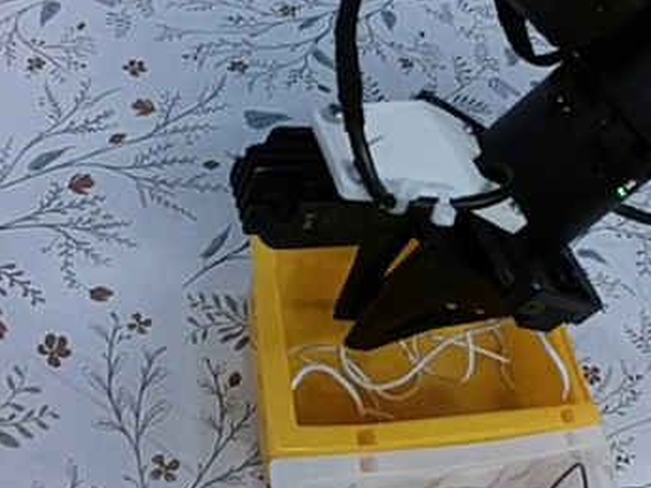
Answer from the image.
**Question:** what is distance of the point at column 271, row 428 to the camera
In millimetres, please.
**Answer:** 223 millimetres

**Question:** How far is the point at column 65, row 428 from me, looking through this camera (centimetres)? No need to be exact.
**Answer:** 28 centimetres

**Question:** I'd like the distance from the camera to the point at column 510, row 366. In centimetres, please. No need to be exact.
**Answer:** 35 centimetres

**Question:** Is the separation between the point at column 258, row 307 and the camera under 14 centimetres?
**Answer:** nope

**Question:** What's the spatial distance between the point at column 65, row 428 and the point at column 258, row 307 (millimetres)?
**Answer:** 116 millimetres

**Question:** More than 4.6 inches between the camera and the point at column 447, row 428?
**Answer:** yep

